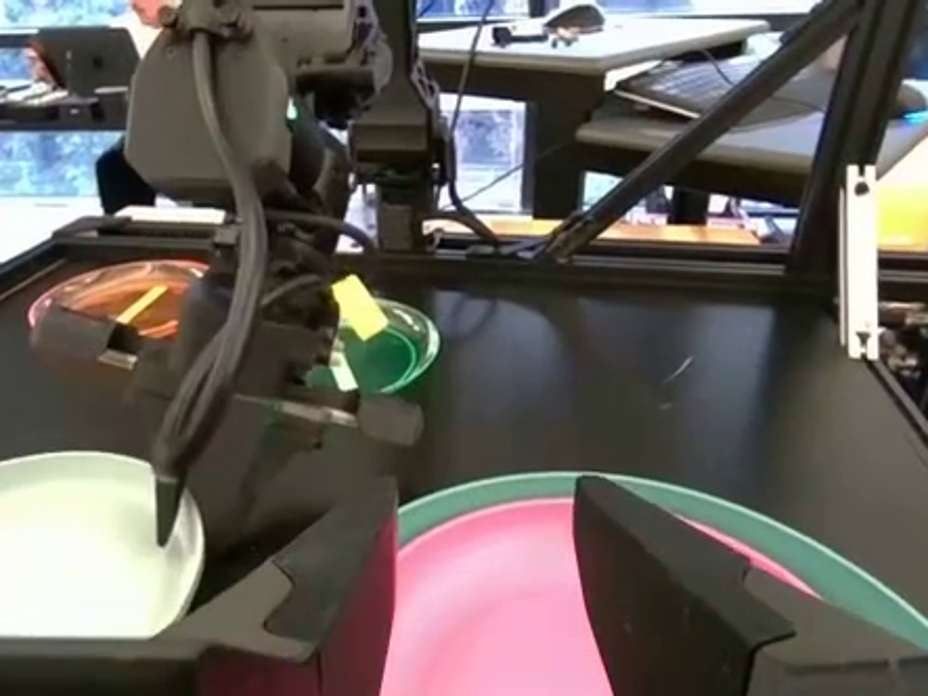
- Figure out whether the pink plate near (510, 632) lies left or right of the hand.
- From what I can see, right.
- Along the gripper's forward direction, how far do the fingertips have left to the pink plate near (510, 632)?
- 126 millimeters more.
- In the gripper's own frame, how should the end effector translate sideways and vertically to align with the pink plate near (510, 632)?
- Shift 25 millimeters right and 131 millimeters down.
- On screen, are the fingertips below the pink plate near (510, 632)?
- No.
